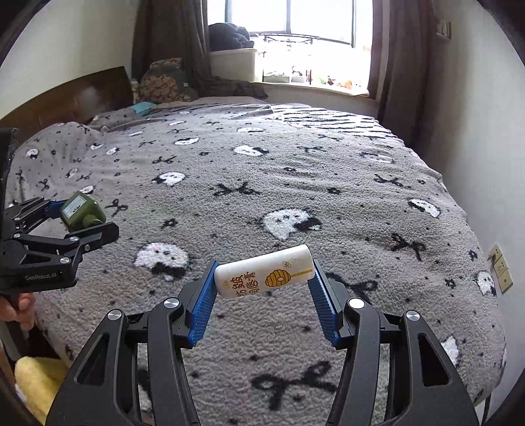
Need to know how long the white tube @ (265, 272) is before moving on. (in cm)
Probably 5.0cm.

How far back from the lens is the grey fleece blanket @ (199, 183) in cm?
Maybe 43.0cm.

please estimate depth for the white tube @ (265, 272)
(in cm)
The depth is 9.7cm.

